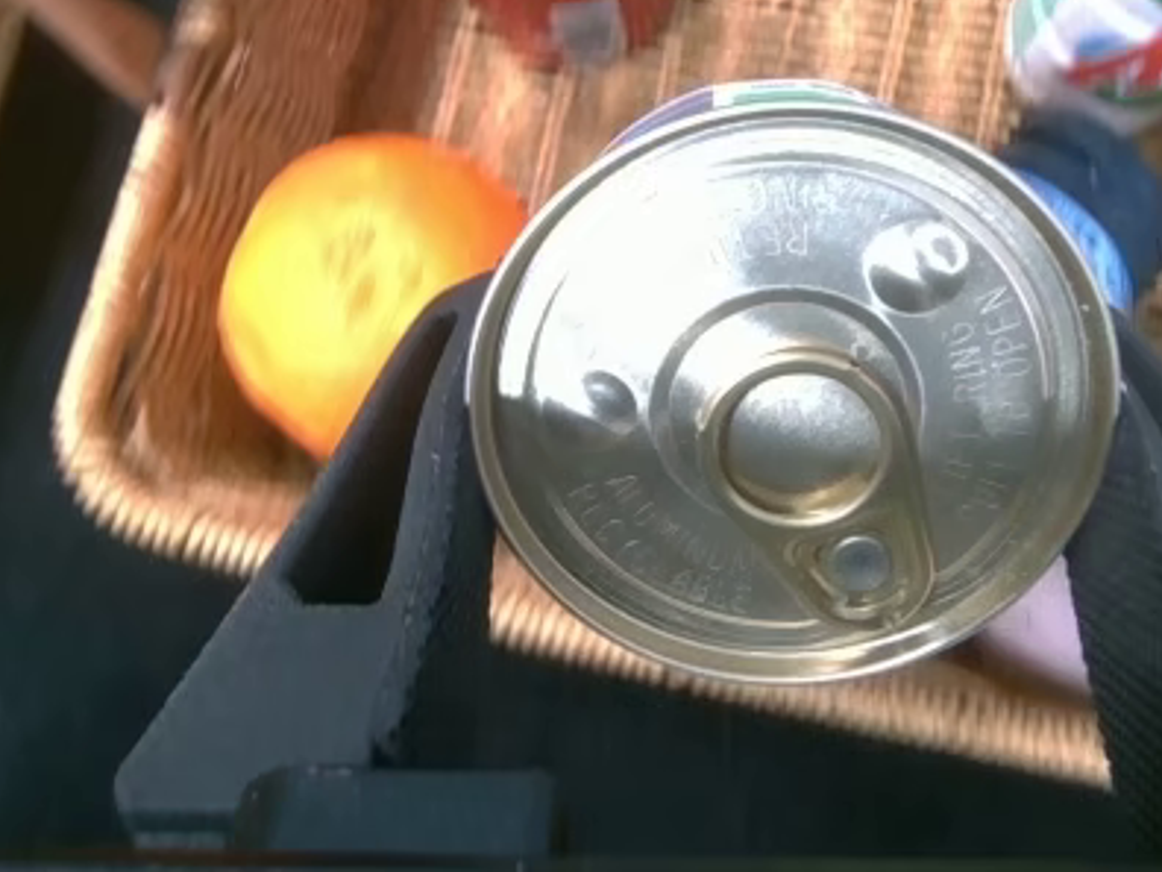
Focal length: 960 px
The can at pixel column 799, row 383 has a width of 6.1 cm.
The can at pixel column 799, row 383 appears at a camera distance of 9.2 cm.
